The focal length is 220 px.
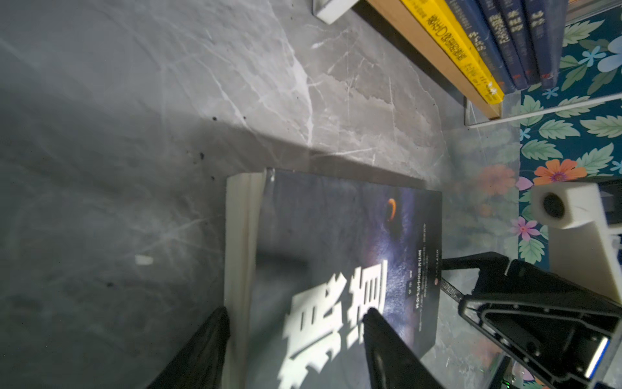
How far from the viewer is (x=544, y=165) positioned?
0.584 m

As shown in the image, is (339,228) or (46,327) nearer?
(46,327)

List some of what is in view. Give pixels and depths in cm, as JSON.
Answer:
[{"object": "cover", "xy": [336, 236], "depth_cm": 10.6}]

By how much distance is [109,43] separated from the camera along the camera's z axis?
74 millimetres

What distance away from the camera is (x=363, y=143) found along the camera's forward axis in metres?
0.160

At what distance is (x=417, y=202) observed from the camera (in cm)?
17.0

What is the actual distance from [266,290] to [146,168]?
0.062 metres

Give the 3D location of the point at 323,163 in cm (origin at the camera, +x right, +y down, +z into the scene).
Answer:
(1.4, -1.9, 13.5)

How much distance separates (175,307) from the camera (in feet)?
0.286

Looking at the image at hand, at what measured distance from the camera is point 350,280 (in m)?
0.115

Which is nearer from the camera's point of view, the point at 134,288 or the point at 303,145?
the point at 134,288

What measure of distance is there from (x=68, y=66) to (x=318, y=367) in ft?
0.474

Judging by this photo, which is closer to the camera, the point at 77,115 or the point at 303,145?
the point at 77,115

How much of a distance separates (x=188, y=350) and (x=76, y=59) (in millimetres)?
94

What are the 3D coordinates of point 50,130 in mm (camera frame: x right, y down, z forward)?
(-76, -19, 66)

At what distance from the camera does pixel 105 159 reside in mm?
74

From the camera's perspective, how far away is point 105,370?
7.5cm

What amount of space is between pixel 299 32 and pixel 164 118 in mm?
87
